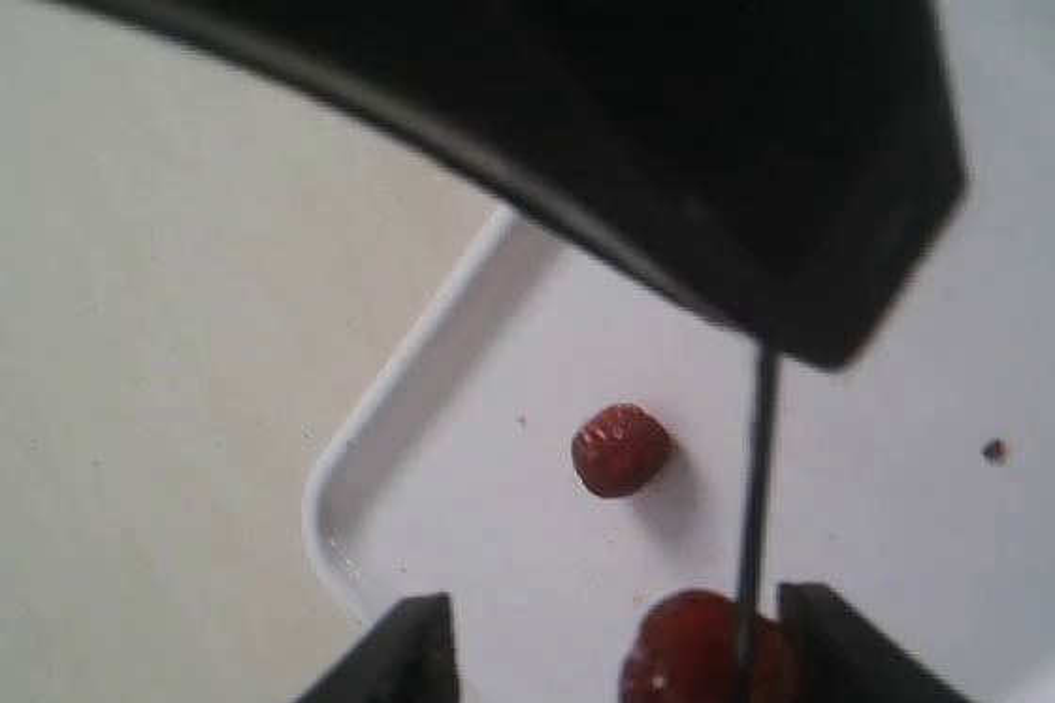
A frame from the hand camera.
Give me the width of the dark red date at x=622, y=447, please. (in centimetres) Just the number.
2.5
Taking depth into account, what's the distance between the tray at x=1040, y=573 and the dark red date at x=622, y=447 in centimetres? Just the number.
10.1
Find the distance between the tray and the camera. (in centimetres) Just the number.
21.3
